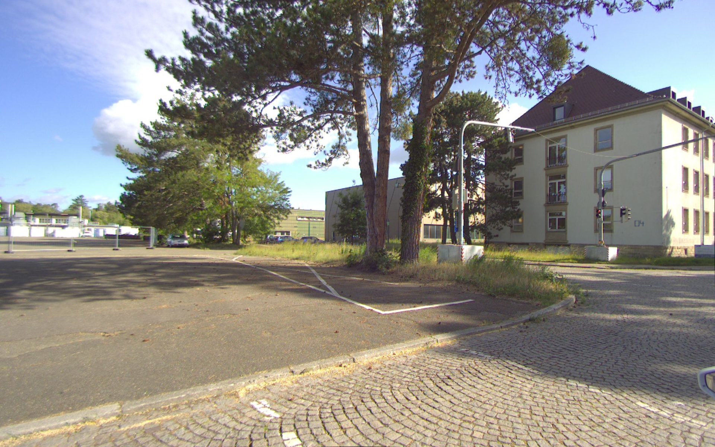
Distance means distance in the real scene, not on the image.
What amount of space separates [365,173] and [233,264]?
19.0 feet

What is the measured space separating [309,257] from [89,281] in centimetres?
940

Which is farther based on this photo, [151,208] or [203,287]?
[151,208]

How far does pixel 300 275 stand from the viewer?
10994 mm

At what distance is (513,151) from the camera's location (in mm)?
43527

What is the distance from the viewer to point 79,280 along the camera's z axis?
8.79 meters

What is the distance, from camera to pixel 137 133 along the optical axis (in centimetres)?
4327

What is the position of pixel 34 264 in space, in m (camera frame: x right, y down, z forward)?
(-10.21, 1.14, 11.50)

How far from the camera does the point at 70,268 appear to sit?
10745mm

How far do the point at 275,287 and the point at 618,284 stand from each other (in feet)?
35.1

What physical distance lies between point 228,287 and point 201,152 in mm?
33344

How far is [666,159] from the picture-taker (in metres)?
30.3

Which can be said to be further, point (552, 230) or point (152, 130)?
point (152, 130)

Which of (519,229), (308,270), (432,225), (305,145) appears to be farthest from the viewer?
(432,225)

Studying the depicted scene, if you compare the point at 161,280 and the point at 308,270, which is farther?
the point at 308,270

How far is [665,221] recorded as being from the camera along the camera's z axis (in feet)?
98.3

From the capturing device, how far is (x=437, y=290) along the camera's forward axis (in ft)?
29.6

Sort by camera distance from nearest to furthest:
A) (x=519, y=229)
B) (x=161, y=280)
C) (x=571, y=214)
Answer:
(x=161, y=280) < (x=571, y=214) < (x=519, y=229)

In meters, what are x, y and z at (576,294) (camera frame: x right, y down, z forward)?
(5.58, 1.70, 9.45)

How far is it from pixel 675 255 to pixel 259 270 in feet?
96.3

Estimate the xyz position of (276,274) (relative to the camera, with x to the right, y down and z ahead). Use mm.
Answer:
(-2538, 1399, 11084)

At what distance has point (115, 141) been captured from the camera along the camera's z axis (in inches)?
1586

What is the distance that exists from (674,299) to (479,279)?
452 cm
